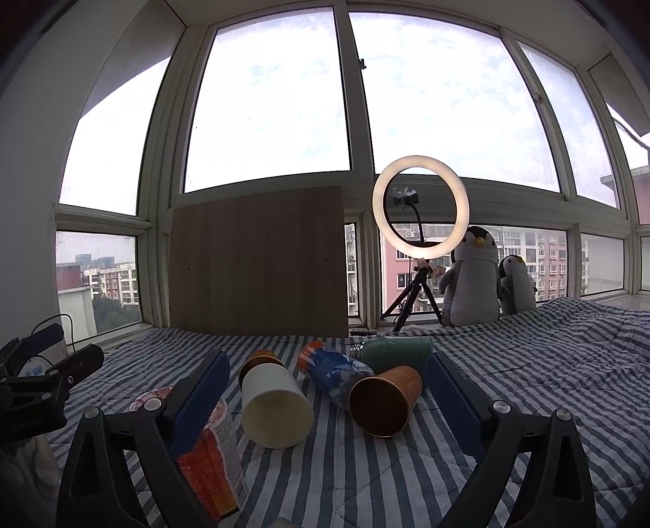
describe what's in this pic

Black gripper arms reach over a striped cloth with cups, a bottle and packaging on it, in front of large windows with a ring light, a brown board and two penguin plushies.

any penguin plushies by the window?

Yes, there are penguin plushies by the window.

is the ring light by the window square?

No, the ring light is round.

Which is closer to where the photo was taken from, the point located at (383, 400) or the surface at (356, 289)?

The point located at (383, 400) is closer to the camera.

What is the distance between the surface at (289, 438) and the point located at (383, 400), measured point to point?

Estimated: 11.6 centimetres.

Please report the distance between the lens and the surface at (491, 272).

Approximately 59.5 centimetres.

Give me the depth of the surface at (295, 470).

Close to 18.6 centimetres.

